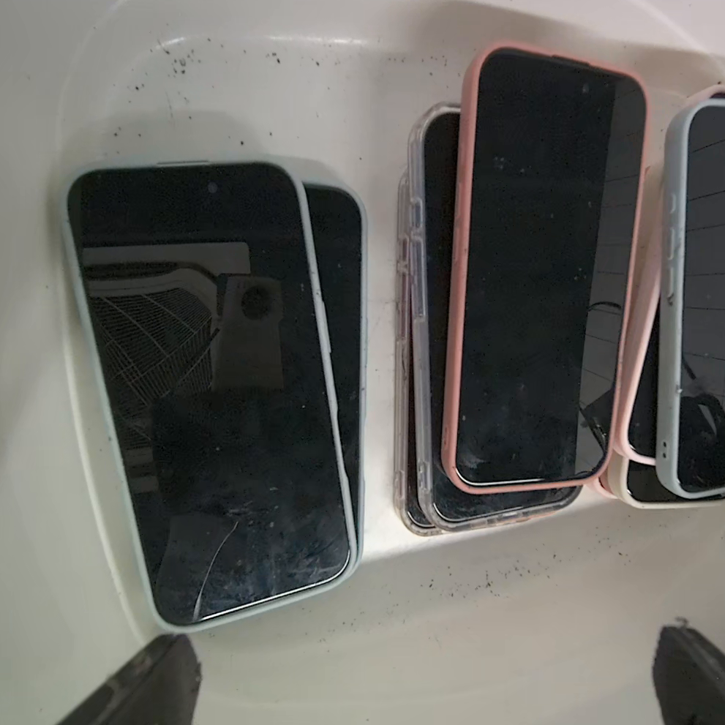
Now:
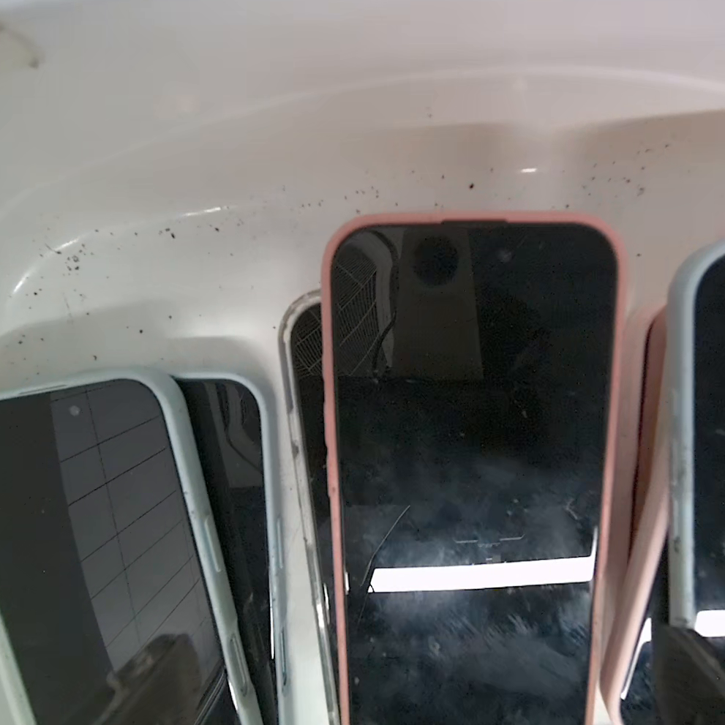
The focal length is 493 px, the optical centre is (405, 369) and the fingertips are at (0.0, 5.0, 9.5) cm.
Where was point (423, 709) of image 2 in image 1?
[508, 440]
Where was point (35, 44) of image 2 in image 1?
out of view
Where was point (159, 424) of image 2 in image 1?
[291, 209]
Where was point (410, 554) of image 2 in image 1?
[509, 307]
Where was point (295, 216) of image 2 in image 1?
[382, 67]
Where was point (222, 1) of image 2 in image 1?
out of view
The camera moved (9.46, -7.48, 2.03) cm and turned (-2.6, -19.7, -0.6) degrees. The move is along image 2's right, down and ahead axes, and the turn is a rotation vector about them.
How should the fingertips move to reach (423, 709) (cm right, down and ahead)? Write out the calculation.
Match in image 1: (508, 440)
Lens distortion: small
Without the rotation = (508, 440) rotated by (2.6, 19.7, 0.6) degrees = (705, 428)
Parallax in x = 705 - 423 = 282 px
Pixels from centre = 705 - 405 = 300 px
Depth = (focal length · move right - pixels from centre · move ahead) / parallax = (493 · 9.46 - 300 · 2.03) / 282 = (4663.78 - 609) / 282 = 4054.78 / 282 = 14.4 cm
Right of the camera ≈ 0.5 cm
Down from the camera ≈ 9.3 cm
Offset = (right, down, depth) - fingertips = (0.5, 9.3, 14.4) - (0.0, 5.0, 9.5) = (0.5, 4.3, 4.9) cm
Between the fingers? no
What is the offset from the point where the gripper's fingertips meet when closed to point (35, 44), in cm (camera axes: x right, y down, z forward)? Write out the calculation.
Match in image 1: out of view, so can't triangulate
Depth by eye ≈ 8.9 cm
Right of the camera ≈ -6.8 cm
Down from the camera ≈ -5.5 cm
Offset = (right, down, depth) - fingertips = (-6.8, -5.5, 8.9) - (0.0, 5.0, 9.5) = (-6.8, -10.5, -0.6) cm
Between the fingers? no
